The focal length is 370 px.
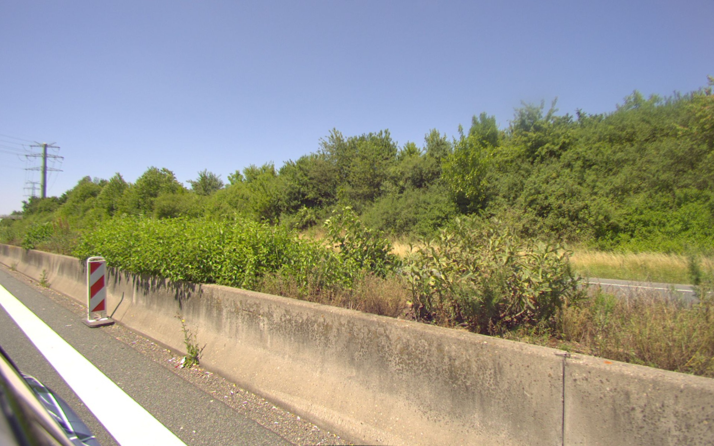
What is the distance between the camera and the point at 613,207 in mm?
20781

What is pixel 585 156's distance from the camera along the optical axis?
23177 mm

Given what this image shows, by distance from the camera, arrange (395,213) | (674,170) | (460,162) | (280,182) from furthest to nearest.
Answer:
(280,182) > (395,213) > (460,162) > (674,170)

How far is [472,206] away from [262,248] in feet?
76.0

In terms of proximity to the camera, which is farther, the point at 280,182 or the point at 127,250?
the point at 280,182

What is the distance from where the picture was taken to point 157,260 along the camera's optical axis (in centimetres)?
479

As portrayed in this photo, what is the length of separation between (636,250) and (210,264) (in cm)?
2097

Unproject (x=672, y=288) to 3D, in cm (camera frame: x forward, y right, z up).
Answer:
(290, 251, -51)

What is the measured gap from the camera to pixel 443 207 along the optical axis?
26.8 m

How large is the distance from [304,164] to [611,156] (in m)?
27.9

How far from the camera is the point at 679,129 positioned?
20.8 meters

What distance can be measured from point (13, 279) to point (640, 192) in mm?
29186

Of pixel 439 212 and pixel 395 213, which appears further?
pixel 395 213

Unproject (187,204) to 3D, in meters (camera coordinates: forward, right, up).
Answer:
(57.65, -25.44, 2.61)

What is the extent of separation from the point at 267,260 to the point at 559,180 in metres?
22.6

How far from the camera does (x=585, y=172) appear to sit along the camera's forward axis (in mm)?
23363

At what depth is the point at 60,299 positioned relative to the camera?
312 inches

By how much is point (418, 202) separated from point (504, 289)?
694 inches

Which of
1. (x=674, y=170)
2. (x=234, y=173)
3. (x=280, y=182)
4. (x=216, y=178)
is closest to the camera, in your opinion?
(x=674, y=170)

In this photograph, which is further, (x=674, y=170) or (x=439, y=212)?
(x=439, y=212)

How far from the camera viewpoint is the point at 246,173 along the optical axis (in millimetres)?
58367

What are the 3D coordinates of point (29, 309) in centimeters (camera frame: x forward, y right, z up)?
(694, -603, -160)

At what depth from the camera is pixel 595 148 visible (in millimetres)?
23880
